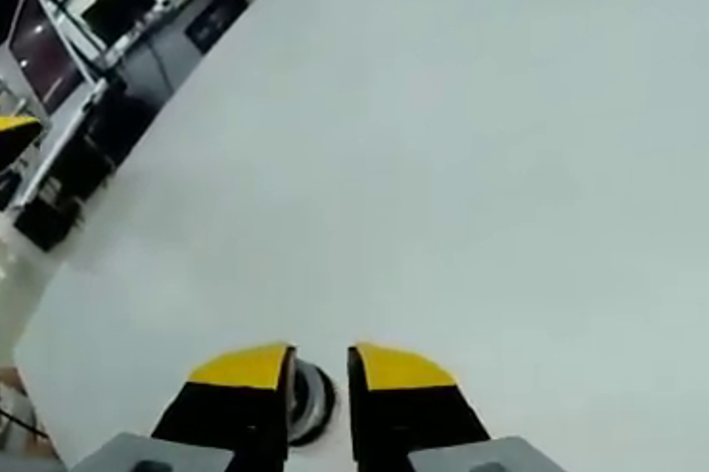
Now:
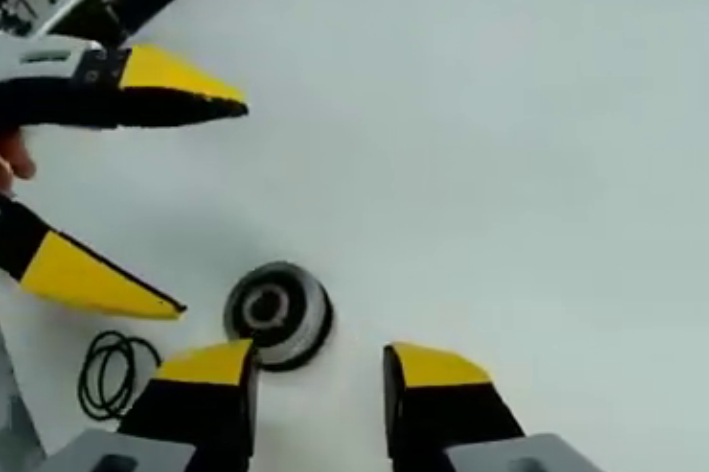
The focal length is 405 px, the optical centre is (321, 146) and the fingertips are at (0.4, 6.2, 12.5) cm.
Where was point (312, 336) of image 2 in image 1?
[317, 413]
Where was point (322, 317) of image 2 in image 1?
[324, 395]
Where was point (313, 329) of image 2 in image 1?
[316, 406]
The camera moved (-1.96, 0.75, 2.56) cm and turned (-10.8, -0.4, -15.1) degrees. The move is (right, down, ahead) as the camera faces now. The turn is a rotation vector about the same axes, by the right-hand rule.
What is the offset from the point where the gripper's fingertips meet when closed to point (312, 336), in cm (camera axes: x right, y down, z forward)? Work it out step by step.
Same point in image 1: (317, 413)
Lens distortion: too large to triangulate
Depth by eye ≈ 13.4 cm
Right of the camera ≈ -0.3 cm
Down from the camera ≈ 6.8 cm
From the fingertips = (right, down, depth) - fingertips = (-0.3, 6.8, 13.4) - (0.4, 6.2, 12.5) = (-0.7, 0.6, 0.9) cm
Would the fingertips close on that exact spot? maybe
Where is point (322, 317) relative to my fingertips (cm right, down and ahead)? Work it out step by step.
Same point in image 1: (324, 395)
Lens distortion: too large to triangulate
Depth by eye ≈ 14.5 cm
Right of the camera ≈ 0.1 cm
Down from the camera ≈ 6.5 cm
From the fingertips = (right, down, depth) - fingertips = (0.1, 6.5, 14.5) - (0.4, 6.2, 12.5) = (-0.3, 0.3, 2.0) cm
Would the fingertips close on that exact spot? no
